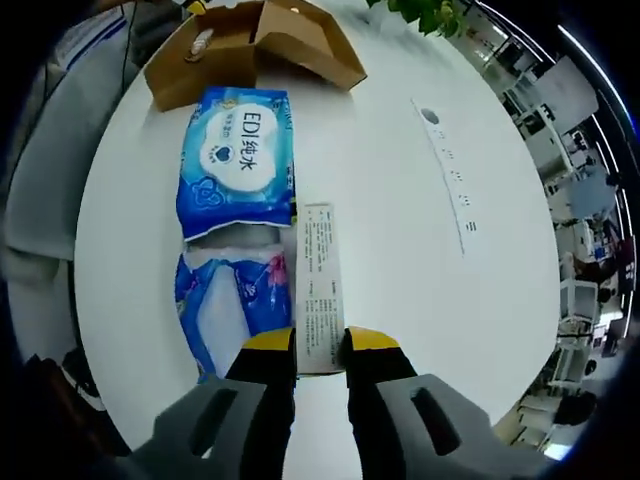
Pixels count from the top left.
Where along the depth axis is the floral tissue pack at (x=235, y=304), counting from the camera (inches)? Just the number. 5.3
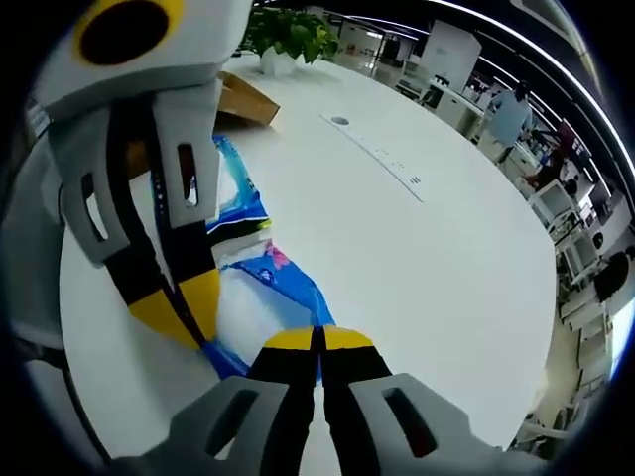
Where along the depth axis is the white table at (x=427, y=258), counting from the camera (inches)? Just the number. 9.4
